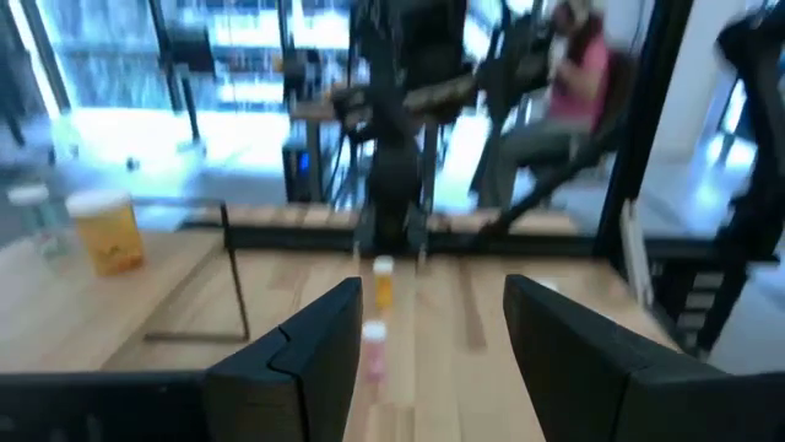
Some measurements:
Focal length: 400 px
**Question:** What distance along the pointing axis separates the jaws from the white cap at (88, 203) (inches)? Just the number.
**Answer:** 8.2

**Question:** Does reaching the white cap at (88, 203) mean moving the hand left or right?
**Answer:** left

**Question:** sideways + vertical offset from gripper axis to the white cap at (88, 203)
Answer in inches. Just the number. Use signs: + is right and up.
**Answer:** -10.2, -1.5

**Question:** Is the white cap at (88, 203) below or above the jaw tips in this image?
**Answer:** above

